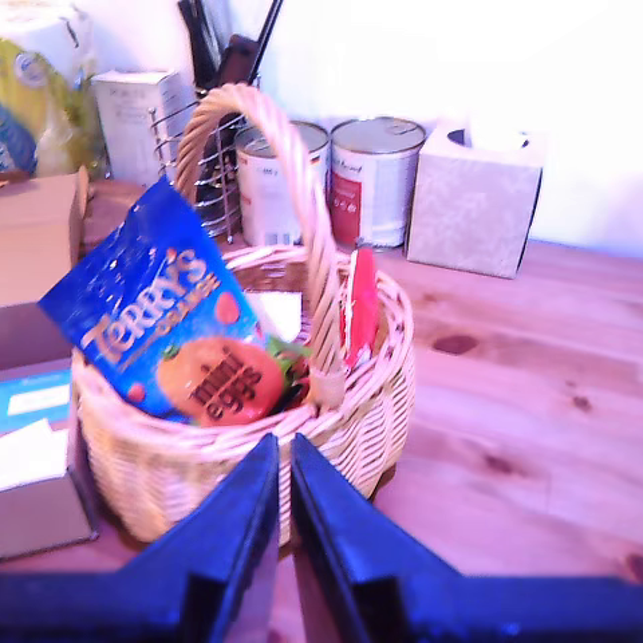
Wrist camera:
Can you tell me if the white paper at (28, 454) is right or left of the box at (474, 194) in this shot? Left.
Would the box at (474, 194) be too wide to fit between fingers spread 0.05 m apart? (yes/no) Yes.
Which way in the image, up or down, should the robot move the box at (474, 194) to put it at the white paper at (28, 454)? Down.
